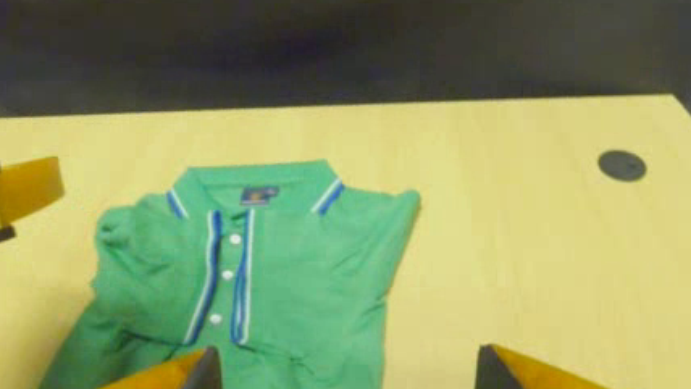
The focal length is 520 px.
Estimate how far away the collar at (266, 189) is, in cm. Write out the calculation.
Real span ~ 17.8 cm
Edge pixels: (165, 194), (341, 187)
Span in pixels = sqrt((341 - 165)**2 + (194 - 187)**2) = 176 px
Depth = focal length * real span / span in pixels = 520 * 17.8 / 176 = 52.6 cm
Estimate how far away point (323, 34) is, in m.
0.611
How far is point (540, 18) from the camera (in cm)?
56.3
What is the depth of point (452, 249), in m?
0.429
